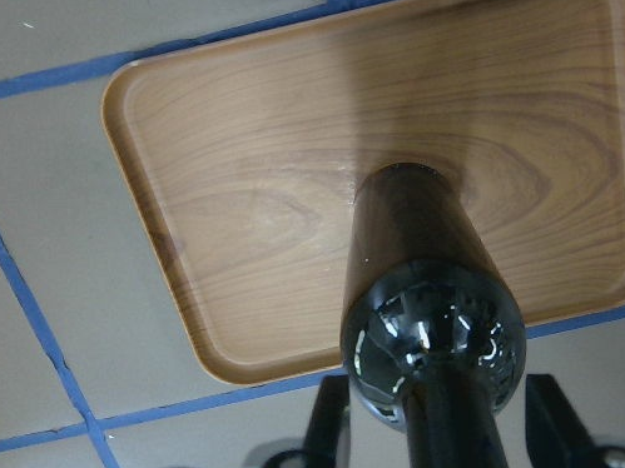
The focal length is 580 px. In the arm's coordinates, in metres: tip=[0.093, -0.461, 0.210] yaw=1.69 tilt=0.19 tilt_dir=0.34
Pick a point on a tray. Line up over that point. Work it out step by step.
Tray: pixel (501, 83)
Spot straight below the gripper: (425, 344)
Error right in the image: about 0.062 m
Error up in the image: about 0.066 m
Image right, in the arm's axes = (cos(yaw), sin(yaw)) = (cos(1.69), sin(1.69)) = (-0.119, 0.993)
Image up, in the arm's axes = (-sin(yaw), cos(yaw)) = (-0.993, -0.119)
Move = error right * image right + error up * image up = 0.062 * (-0.119, 0.993) + 0.066 * (-0.993, -0.119) = (-0.073, 0.054) m
Goal = tip + move = (0.093, -0.461) + (-0.073, 0.054) = (0.020, -0.407) m
Distance to move = sqrt((-0.073)^2 + 0.054^2) = 0.091 m
Lined up before moving (within 0.02 m)? 0.091 >= 0.02, so no
